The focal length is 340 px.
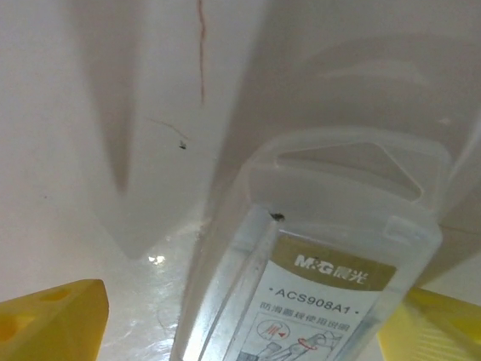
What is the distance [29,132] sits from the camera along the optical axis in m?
0.079

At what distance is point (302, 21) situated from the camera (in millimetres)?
60

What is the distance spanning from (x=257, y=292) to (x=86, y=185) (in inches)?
2.01

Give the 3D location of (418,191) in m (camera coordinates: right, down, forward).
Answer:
(0.039, 0.002, 0.073)

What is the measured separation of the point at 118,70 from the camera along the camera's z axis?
2.73 inches

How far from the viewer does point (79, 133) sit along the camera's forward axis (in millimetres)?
78

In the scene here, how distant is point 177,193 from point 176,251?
0.76 inches

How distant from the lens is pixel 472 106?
64mm

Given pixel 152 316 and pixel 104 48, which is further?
pixel 152 316

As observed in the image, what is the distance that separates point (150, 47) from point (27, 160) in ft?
0.150

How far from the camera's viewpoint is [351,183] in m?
0.067

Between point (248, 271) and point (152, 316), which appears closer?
point (248, 271)

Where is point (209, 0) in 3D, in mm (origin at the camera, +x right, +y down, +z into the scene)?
(-6, -33, 61)

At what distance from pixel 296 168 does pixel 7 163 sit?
7.4cm

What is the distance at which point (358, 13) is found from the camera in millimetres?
59

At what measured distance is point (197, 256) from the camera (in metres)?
0.092

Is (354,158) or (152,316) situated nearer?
(354,158)

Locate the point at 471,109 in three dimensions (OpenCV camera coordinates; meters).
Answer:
(0.044, -0.014, 0.064)

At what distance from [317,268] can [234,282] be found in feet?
0.057

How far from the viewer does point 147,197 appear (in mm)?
85

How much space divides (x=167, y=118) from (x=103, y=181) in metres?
0.026
